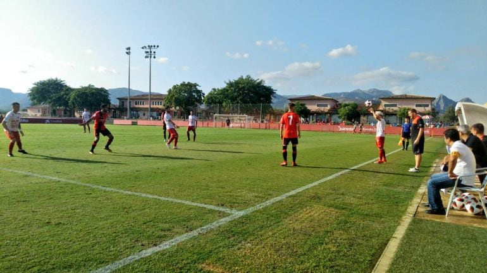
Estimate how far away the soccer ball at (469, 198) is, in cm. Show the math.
Edge pixels: (460, 195), (478, 201)
True size ≈ 31.4 cm
Size in the image = √((478 - 460)² + (201 - 195)²) = 19 px
Focal length ≈ 320 px
Depth = focal length × true size / size in the image = 320 × 31.4 / 19 = 528.8 cm
